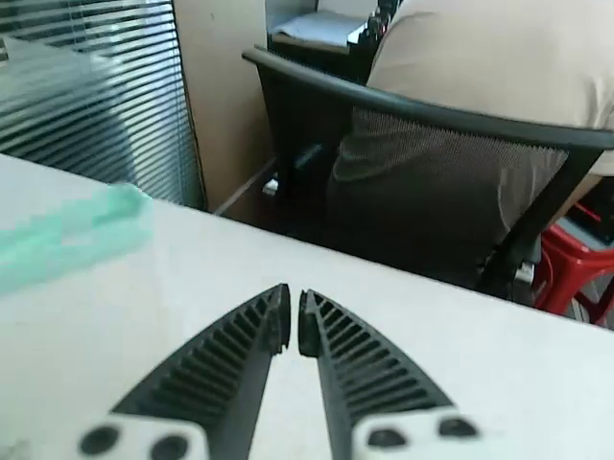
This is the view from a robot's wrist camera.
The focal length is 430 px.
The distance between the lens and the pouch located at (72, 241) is four hundred ninety-seven millimetres.
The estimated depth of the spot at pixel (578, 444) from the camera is three hundred fifty-nine millimetres.
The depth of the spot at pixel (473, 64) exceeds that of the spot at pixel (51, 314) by two hundred fifty-six millimetres.
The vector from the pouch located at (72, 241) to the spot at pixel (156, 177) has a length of six hundred seventy-seven millimetres.
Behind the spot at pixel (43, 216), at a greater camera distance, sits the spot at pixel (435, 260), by two hundred thirty-one millimetres.
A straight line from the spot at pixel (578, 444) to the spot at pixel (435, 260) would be four hundred seventeen millimetres long.
